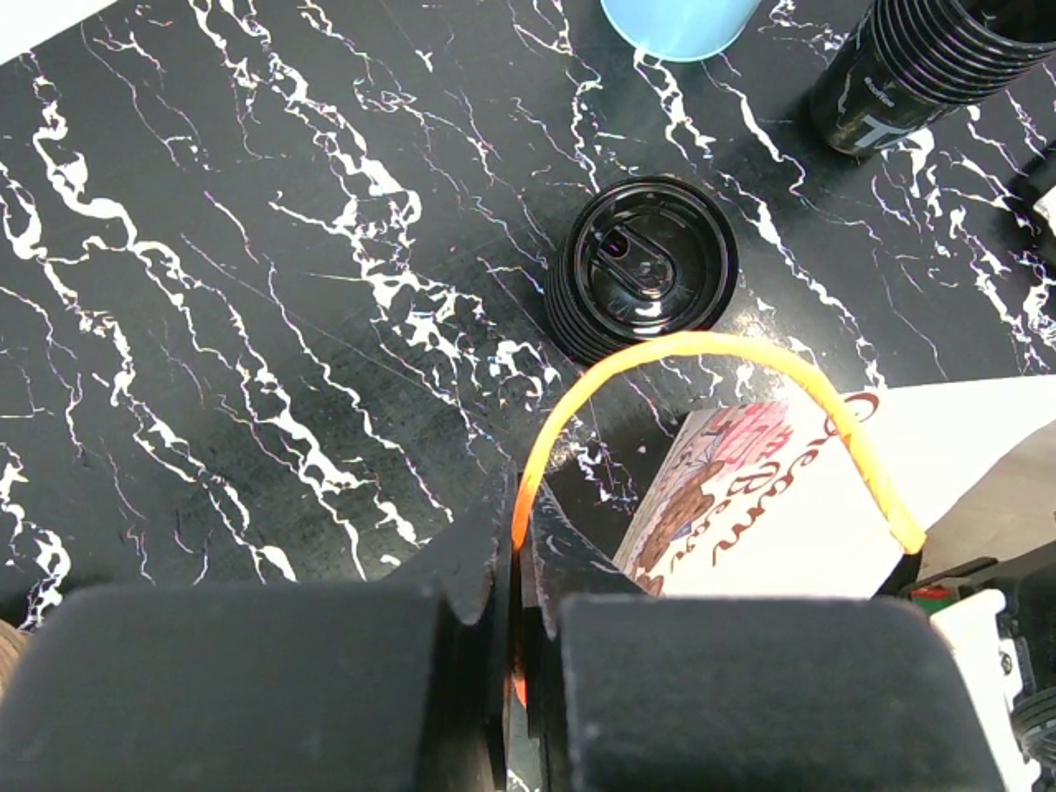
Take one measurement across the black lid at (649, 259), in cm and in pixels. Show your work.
True size ≈ 10.1 cm
Endpoints: (547, 290), (731, 235)
Size in pixels = √((731 − 547)² + (290 − 235)²) = 192 px
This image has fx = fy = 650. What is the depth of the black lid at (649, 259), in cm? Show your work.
Depth = focal length × true size / size in pixels = 650 × 10.1 / 192 = 34.2 cm
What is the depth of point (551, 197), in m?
0.41
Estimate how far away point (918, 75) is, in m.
0.33
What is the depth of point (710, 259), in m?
0.33
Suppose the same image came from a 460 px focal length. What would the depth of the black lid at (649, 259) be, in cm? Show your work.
Depth = focal length × true size / size in pixels = 460 × 10.1 / 192 = 24.2 cm
